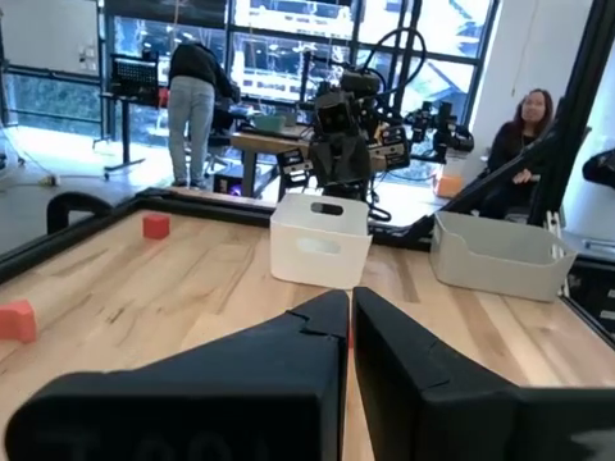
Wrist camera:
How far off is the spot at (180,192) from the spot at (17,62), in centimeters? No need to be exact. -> 444 cm
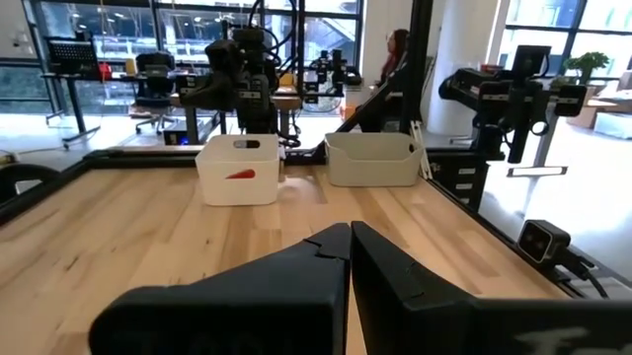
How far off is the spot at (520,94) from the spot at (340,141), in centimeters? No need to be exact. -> 40 cm
